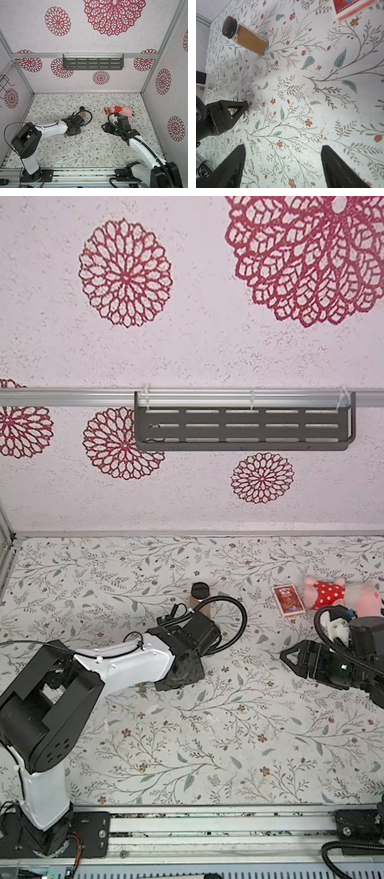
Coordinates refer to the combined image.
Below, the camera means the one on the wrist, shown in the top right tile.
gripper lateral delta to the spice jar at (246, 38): Left: 9cm
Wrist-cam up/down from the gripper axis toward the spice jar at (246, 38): Up
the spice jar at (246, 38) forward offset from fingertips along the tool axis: 22cm
